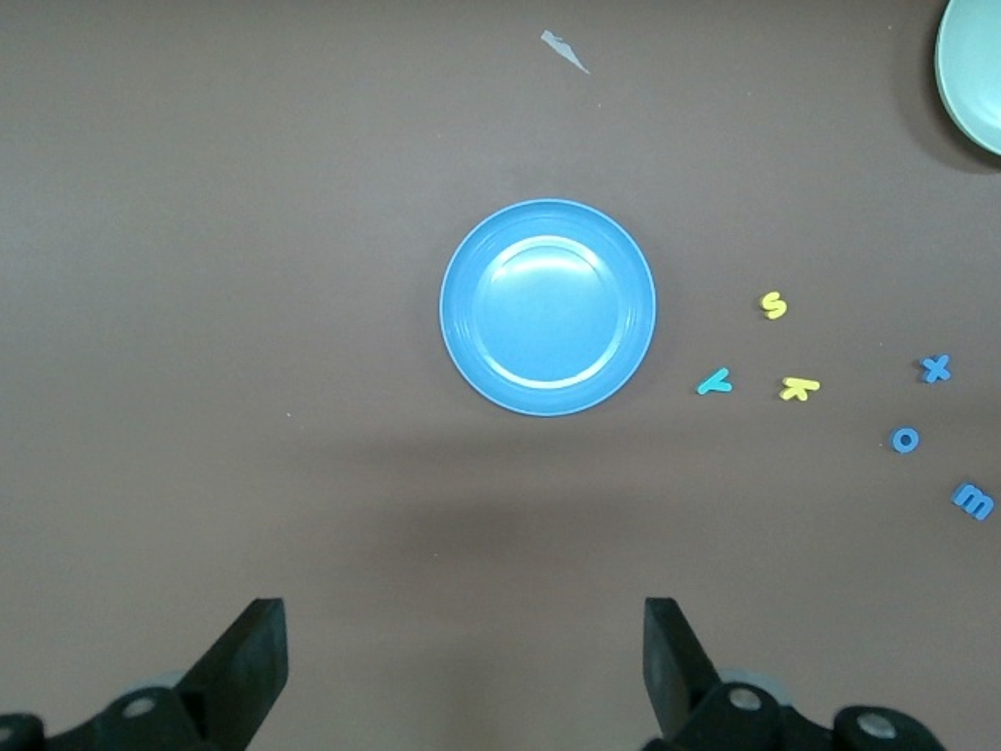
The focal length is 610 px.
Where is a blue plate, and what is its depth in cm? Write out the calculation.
Location: (548, 288)
Opposite edges: (547, 199), (547, 415)
Size in pixels = 415 - 199 = 216 px
Actual size ~ 19.8 cm
Distance = focal length * actual size / size in pixels = 610 * 19.8 / 216 = 55.9 cm
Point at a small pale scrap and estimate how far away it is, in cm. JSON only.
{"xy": [551, 38], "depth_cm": 54.9}
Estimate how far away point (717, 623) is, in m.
0.621
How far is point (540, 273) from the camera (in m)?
0.569
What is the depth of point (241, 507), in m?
0.608
